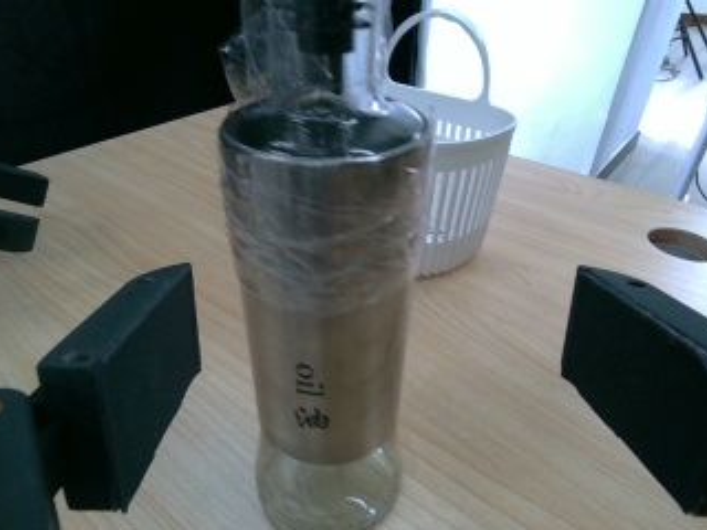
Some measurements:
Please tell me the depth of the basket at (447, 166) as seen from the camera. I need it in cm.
28.3 cm.
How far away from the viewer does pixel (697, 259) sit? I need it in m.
0.390 m.
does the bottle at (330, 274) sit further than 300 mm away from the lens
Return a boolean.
False
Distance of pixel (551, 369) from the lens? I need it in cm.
27.1 cm.
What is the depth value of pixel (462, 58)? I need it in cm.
169.6 cm.
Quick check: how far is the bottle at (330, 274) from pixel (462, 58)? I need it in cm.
178.0 cm.
